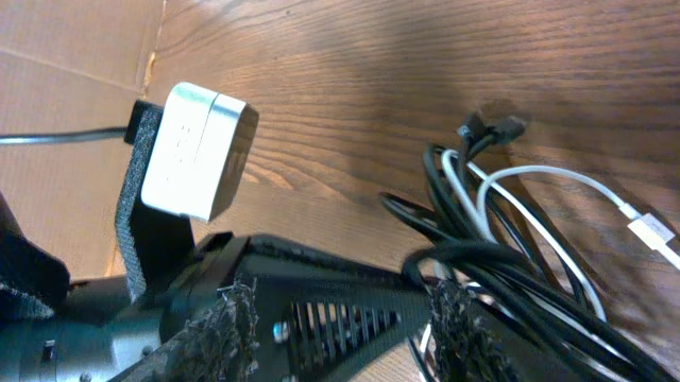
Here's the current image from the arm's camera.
> Does point (304, 191) lie beyond 17 cm of the camera?
yes
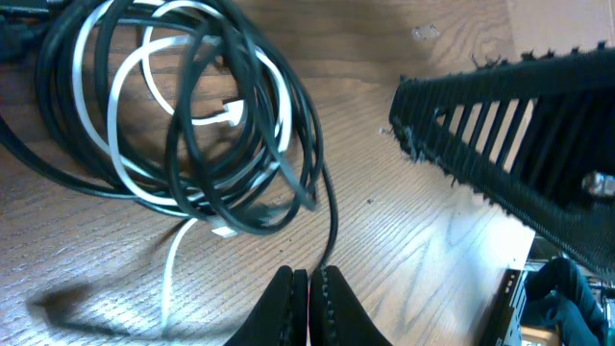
> Does point (399, 225) lie beyond 13 cm of the camera?
yes
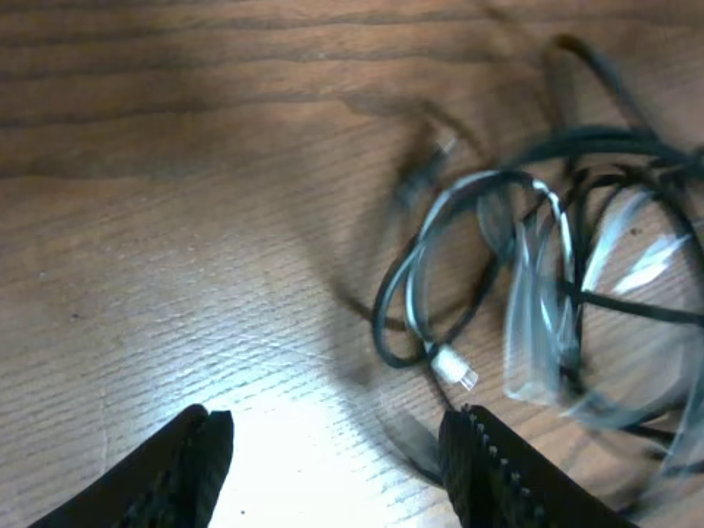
> Does point (13, 107) lie beyond 32 cm of the camera?
no
